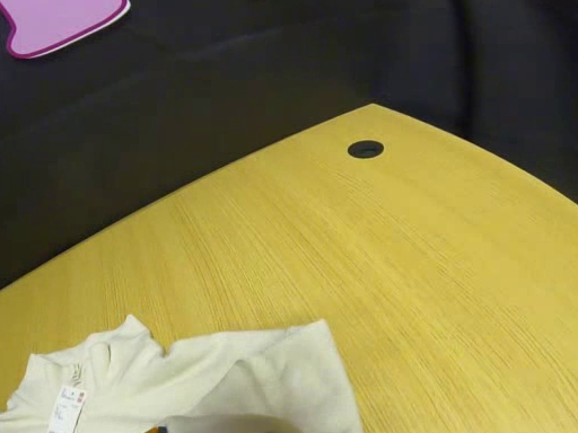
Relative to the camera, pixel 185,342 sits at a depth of 305 millimeters.
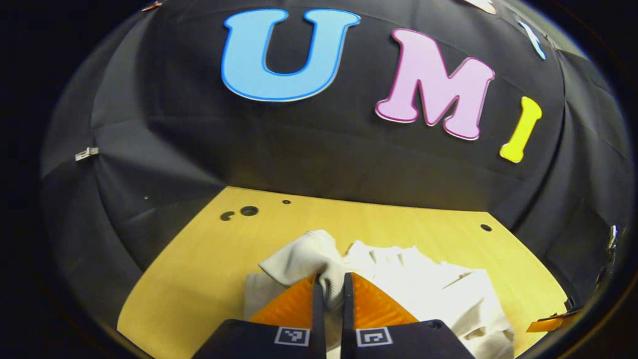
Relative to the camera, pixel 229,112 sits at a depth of 468 millimeters.
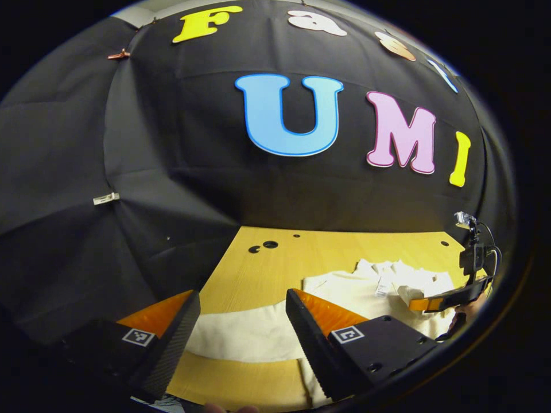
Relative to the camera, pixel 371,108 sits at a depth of 467 millimeters.
